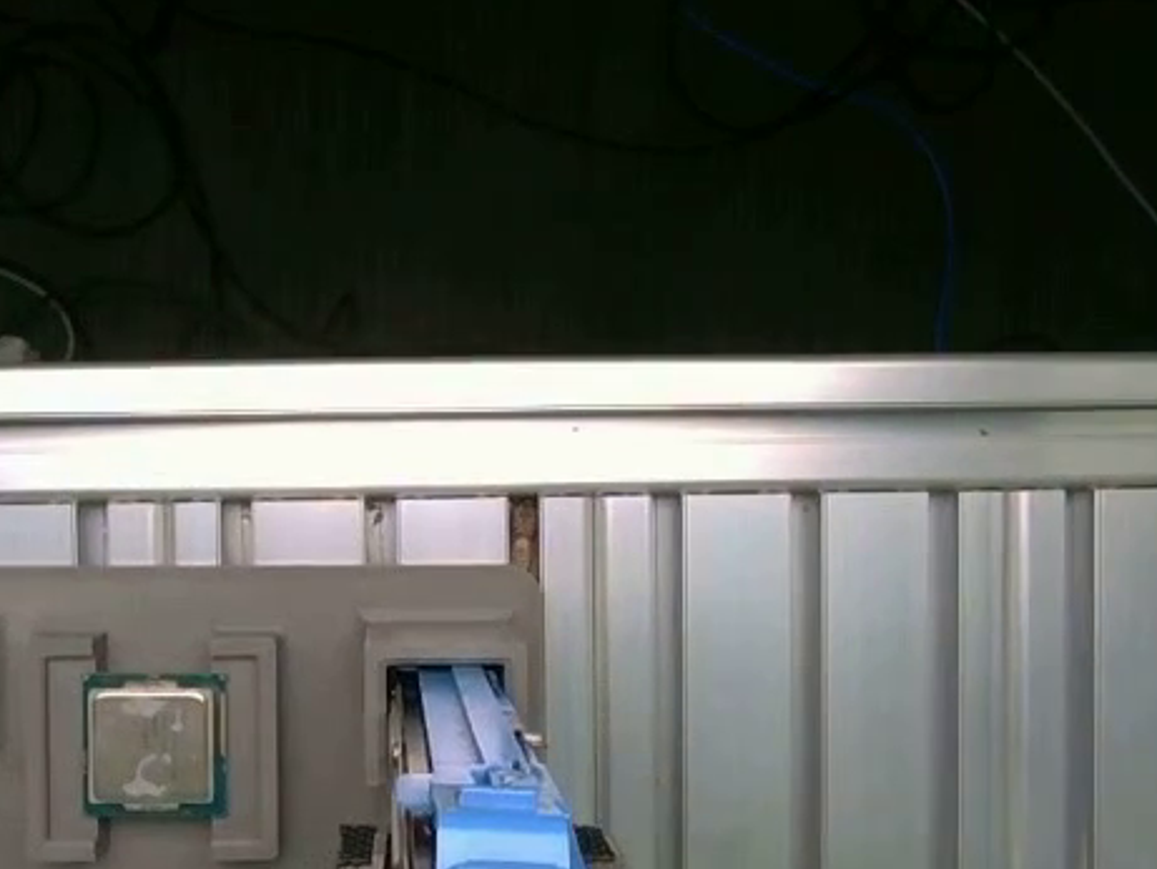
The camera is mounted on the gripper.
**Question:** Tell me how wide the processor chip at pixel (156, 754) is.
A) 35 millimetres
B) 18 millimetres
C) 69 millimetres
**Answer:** A

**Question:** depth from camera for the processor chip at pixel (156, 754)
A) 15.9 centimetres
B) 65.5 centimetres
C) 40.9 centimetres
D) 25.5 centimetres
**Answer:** D

